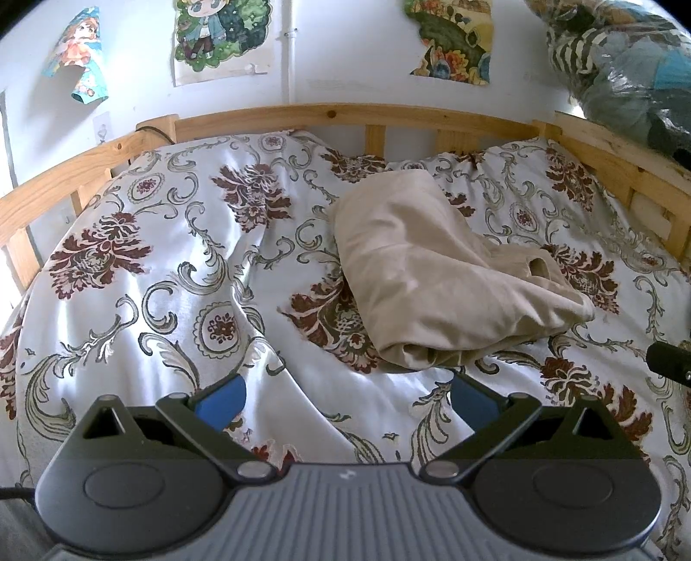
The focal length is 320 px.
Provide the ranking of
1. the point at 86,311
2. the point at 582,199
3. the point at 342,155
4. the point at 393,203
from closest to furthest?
the point at 86,311 → the point at 393,203 → the point at 582,199 → the point at 342,155

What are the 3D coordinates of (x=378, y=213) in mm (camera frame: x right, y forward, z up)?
(38, 378, 105)

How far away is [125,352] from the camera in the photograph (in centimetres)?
21.9

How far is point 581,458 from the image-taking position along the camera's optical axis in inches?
2.04

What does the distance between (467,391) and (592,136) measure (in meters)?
0.887

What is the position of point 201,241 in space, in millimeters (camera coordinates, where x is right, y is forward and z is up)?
(-197, 394, 79)

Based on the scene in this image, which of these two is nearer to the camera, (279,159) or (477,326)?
(477,326)

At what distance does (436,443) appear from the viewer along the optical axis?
233mm

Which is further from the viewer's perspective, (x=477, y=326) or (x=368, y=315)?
(x=368, y=315)

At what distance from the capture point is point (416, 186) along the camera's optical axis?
39.3 centimetres

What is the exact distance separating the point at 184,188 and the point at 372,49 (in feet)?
1.892

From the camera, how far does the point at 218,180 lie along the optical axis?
471mm

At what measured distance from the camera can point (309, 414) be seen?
23.7 centimetres

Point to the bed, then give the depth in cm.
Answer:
[129, 302], 25.2 cm

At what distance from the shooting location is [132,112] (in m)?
0.584

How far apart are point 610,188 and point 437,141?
465 mm

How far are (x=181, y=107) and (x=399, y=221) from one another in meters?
0.663

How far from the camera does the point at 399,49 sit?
61.8 centimetres
